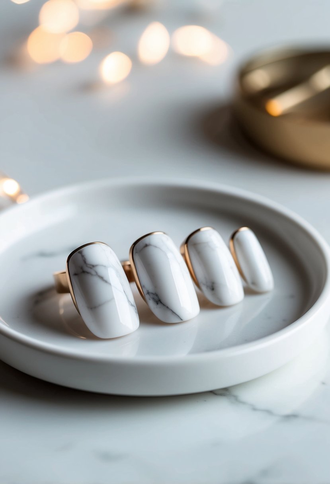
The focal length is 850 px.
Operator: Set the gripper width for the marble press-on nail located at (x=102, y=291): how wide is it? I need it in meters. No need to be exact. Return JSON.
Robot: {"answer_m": 0.01}
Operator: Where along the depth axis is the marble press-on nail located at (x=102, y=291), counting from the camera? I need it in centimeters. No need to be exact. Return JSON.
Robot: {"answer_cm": 14}
